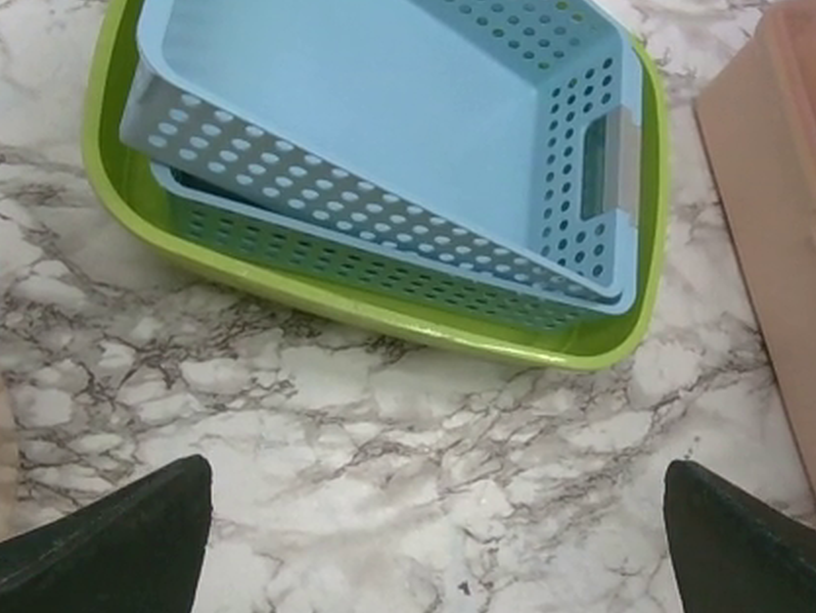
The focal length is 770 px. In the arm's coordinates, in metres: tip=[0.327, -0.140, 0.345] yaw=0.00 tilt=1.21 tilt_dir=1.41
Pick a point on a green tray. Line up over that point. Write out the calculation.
Green tray: pixel (126, 188)
Spot straight below the gripper: (225, 572)
Offset right in the picture ≈ -0.077 m
Offset up in the picture ≈ 0.192 m
Picture right, in the arm's axes = (cos(yaw), sin(yaw)) = (cos(0.00), sin(0.00)) = (1.000, 0.000)
Picture up, in the arm's axes = (-sin(yaw), cos(yaw)) = (0.000, 1.000)
Move = offset right × picture right + offset up × picture up = -0.077 × (1.000, 0.000) + 0.192 × (0.000, 1.000) = (-0.077, 0.192) m
New position = tip + move = (0.327, -0.140) + (-0.077, 0.192) = (0.250, 0.052) m
Length of the move = √((-0.077)² + 0.192²) = 0.207 m
Already lined up (within 0.02 m)? 0.207 ≥ 0.02, so no
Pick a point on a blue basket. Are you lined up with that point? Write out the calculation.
Blue basket: pixel (370, 67)
Spot straight below the gripper: (225, 572)
Offset right in the picture ≈ 0.052 m
Offset up in the picture ≈ 0.308 m
Picture right, in the arm's axes = (cos(yaw), sin(yaw)) = (cos(0.00), sin(0.00)) = (1.000, 0.000)
Picture up, in the arm's axes = (-sin(yaw), cos(yaw)) = (0.000, 1.000)
Move = offset right × picture right + offset up × picture up = 0.052 × (1.000, 0.000) + 0.308 × (0.000, 1.000) = (0.052, 0.308) m
New position = tip + move = (0.327, -0.140) + (0.052, 0.308) = (0.379, 0.168) m
Length of the move = √(0.052² + 0.308²) = 0.312 m
Lined up (within 0.02 m)? 0.312 ≥ 0.02, so no
